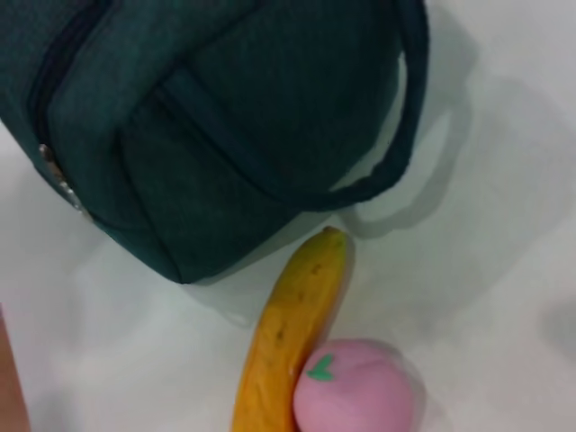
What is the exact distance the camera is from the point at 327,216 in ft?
1.272

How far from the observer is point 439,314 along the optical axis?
34.4 cm

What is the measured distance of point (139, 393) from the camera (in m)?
0.357

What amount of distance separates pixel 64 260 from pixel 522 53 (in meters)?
0.375

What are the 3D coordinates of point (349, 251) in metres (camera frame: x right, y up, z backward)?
(0.038, -0.023, -0.372)

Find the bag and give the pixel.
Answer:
(225, 118)

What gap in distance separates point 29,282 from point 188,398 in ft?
0.521

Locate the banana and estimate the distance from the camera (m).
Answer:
(289, 333), 0.321 m

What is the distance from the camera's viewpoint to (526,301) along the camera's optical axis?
1.110ft

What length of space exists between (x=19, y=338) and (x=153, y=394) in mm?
114

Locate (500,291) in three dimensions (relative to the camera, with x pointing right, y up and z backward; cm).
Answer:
(12.9, -4.5, -34.4)

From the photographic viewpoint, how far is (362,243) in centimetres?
37.6

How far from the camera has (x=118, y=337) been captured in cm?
37.7

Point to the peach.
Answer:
[355, 392]

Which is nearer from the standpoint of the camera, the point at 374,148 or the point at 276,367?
the point at 276,367

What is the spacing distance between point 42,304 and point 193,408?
142 millimetres

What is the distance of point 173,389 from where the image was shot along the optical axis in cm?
35.4

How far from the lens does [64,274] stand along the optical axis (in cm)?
40.8

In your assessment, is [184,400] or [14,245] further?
[14,245]
